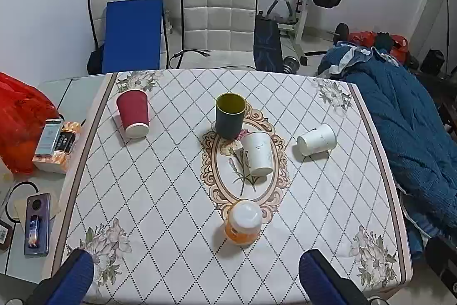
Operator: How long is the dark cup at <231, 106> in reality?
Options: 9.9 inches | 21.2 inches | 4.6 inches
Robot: 4.6 inches
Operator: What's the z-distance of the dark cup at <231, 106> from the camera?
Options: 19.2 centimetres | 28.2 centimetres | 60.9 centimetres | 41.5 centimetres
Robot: 60.9 centimetres
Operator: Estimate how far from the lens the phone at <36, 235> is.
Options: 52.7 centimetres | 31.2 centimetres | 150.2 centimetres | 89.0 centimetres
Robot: 52.7 centimetres
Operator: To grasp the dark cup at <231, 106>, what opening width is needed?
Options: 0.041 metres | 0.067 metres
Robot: 0.067 metres
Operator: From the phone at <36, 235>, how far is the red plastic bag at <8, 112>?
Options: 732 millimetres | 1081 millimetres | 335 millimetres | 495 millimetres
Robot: 335 millimetres
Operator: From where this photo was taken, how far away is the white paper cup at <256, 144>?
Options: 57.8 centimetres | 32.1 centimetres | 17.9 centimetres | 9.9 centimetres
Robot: 57.8 centimetres
